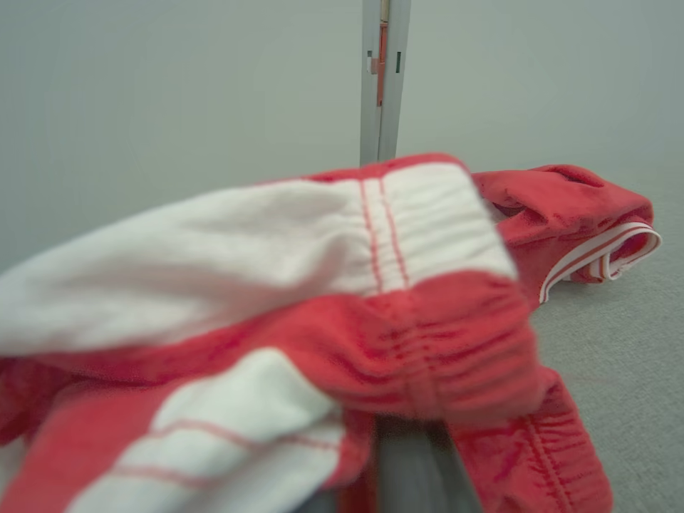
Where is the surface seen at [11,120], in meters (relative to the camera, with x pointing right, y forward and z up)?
(-0.547, 0.557, 0.226)

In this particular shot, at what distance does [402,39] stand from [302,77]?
0.193 m

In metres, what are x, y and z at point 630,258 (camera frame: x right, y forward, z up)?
(0.217, 0.256, -0.001)

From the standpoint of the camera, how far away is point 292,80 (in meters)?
0.622

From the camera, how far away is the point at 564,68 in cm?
70.2

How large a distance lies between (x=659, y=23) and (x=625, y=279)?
0.752 m

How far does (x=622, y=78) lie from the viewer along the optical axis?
734 mm

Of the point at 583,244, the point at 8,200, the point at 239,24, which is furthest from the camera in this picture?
the point at 8,200

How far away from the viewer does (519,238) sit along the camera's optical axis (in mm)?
232

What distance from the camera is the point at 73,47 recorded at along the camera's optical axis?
52.4cm

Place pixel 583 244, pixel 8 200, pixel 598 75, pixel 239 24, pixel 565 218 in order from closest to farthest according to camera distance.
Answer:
pixel 565 218 < pixel 583 244 < pixel 239 24 < pixel 8 200 < pixel 598 75

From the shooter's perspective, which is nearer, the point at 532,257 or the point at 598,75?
the point at 532,257

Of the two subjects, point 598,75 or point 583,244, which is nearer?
point 583,244

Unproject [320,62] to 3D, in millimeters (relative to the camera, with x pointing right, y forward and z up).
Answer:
(-38, 616, 345)

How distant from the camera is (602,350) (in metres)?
0.241

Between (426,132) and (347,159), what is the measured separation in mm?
176

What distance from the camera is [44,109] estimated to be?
1.839ft

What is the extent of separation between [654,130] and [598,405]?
95.5cm

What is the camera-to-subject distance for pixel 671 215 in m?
0.390

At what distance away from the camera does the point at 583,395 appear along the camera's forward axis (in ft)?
0.715

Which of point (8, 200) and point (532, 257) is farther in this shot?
point (8, 200)

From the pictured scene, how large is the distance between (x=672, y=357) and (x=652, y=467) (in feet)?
0.296

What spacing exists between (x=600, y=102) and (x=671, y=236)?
0.572 m
